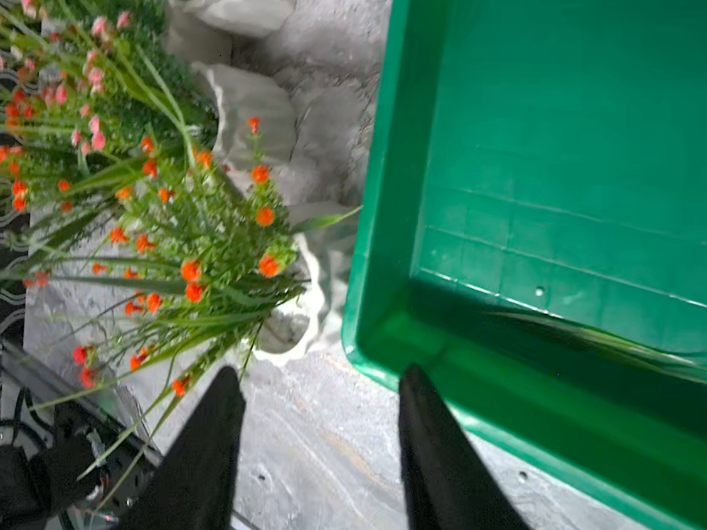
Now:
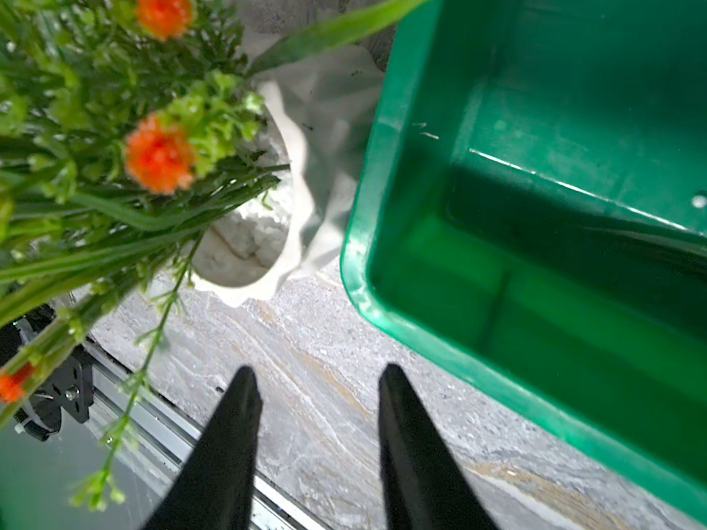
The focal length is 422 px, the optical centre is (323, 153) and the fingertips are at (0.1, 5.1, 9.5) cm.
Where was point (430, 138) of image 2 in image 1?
[394, 261]
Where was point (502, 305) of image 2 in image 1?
[443, 364]
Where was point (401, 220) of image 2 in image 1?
[379, 309]
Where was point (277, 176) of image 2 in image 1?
[304, 286]
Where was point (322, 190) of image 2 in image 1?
[329, 291]
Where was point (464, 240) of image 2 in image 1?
[420, 326]
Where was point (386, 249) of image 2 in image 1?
[368, 325]
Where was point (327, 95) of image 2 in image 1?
[331, 239]
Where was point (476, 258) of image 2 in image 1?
[427, 337]
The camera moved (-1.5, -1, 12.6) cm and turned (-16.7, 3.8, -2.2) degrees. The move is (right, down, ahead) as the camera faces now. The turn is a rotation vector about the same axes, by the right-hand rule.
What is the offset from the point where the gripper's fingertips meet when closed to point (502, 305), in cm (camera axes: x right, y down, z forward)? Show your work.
Same point in image 1: (443, 364)
Lens distortion: small
Corrected for the turn = (443, 364) rotated by (16.7, -3.8, 2.2) degrees = (398, 228)
Parallax in x = 398 - 502 = -104 px
Pixels from centre = 398 - 323 = 75 px
Depth = (focal length · move right - pixels from centre · move ahead) / parallax = (422 · (-1.5) - 75 · 12.6) / (-104) = (-633 - 945) / (-104) = -1578 / (-104) = 15.2 cm
Right of the camera ≈ 6.4 cm
Down from the camera ≈ 5.1 cm
Offset = (right, down, depth) - fingertips = (6.4, 5.1, 15.2) - (0.1, 5.1, 9.5) = (6.3, 0.0, 5.7) cm
Would the fingertips close on that exact spot? no
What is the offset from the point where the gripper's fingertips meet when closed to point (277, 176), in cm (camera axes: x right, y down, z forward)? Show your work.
Same point in image 1: (304, 286)
Lens distortion: small, but non-square pixels can throw off triangulation
Estimated depth ≈ 15.1 cm
Right of the camera = (x - centre x) · depth / focal length = (277 - 323) · 15.1 / 422 = -1.6 cm
Down from the camera = (y - centre y) · depth / focal length = (176 - 153) · 15.1 / 422 = 0.8 cm
Offset = (right, down, depth) - fingertips = (-1.6, 0.8, 15.1) - (0.1, 5.1, 9.5) = (-1.7, -4.3, 5.6) cm
Would the fingertips close on that exact spot? no
